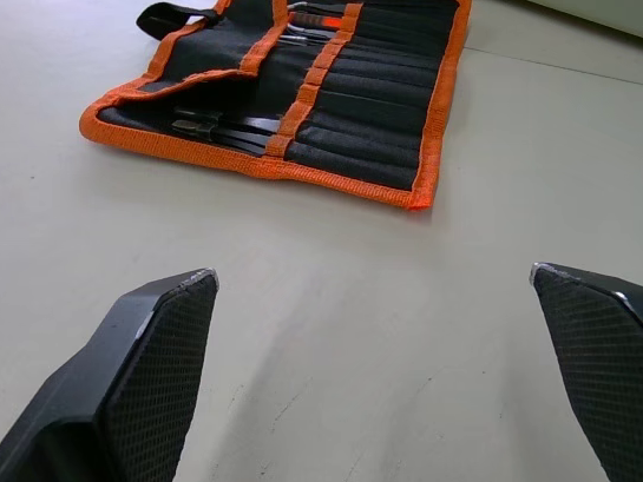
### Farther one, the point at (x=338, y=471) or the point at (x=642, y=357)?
point at (x=338, y=471)

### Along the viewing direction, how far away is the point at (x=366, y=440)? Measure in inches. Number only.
4.6

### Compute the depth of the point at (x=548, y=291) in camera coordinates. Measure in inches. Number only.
3.8

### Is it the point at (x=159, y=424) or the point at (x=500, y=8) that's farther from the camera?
point at (x=500, y=8)

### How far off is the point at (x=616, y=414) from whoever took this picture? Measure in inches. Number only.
2.8

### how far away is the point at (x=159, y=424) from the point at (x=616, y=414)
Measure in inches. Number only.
2.8

